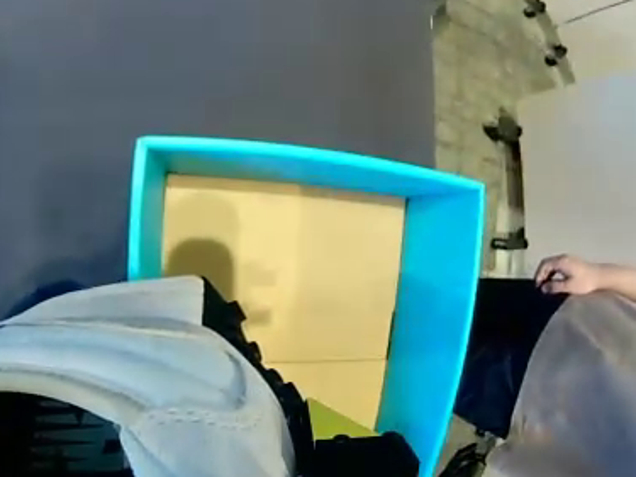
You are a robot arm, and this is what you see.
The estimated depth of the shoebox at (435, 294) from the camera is 37 centimeters.
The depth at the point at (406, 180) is 32 centimeters.
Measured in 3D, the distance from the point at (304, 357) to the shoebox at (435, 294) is 17 centimeters.
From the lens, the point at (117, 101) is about 33 centimeters away.
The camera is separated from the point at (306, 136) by 40 centimeters.
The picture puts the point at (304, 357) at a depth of 41 centimeters.
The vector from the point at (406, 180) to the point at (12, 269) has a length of 43 centimeters.
